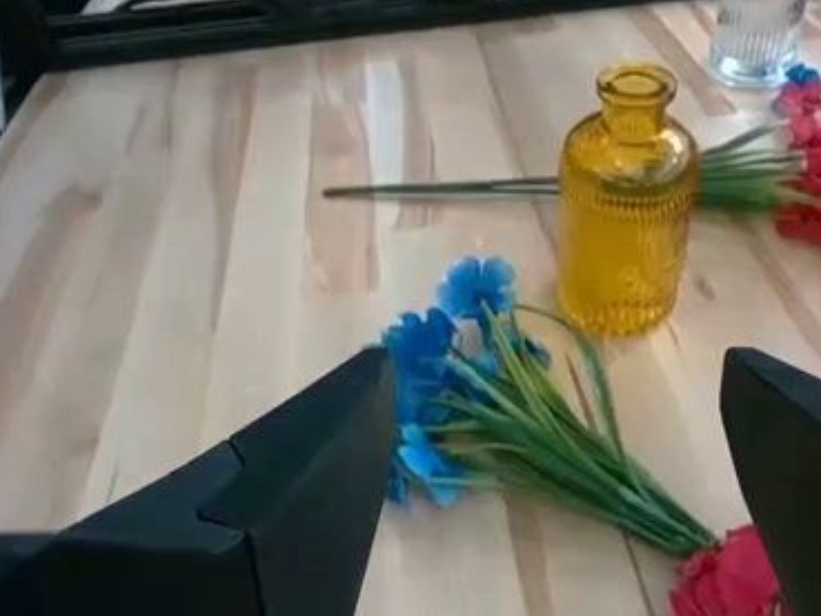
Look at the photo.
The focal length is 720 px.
Measured along the approach axis, the fingertips are short of the yellow vase at 626,203 by 21.0 centimetres.
Seen from the wrist camera, the yellow vase at 626,203 is offset from the fingertips by 4.1 centimetres right.
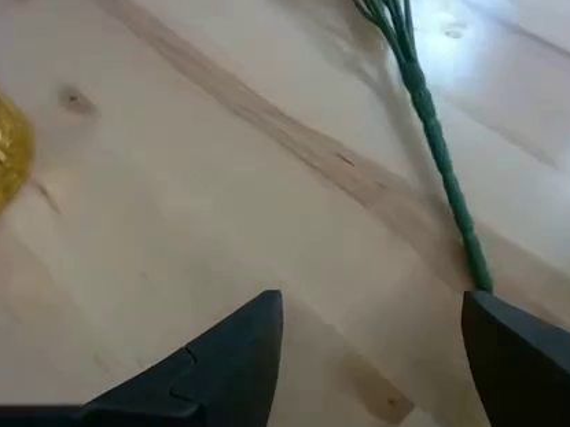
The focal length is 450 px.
Measured along the approach axis, the fingertips are short of the loose green stem at 433,125 by 6.2 centimetres.
Seen from the wrist camera, the loose green stem at 433,125 is offset from the fingertips by 2.1 centimetres right.
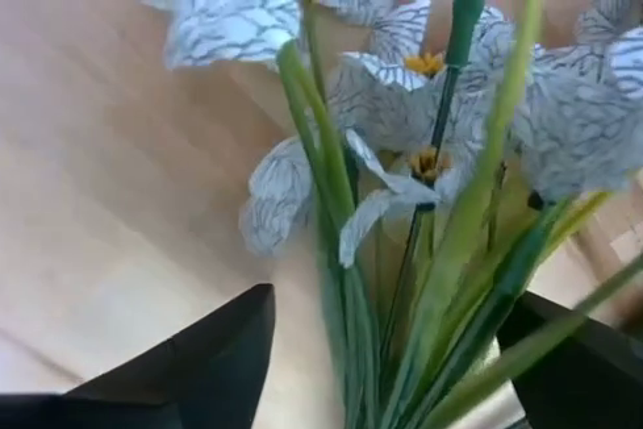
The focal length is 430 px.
Seen from the wrist camera, the white flower sprig at 409,173 is offset from the fingertips by 0.1 centimetres right.
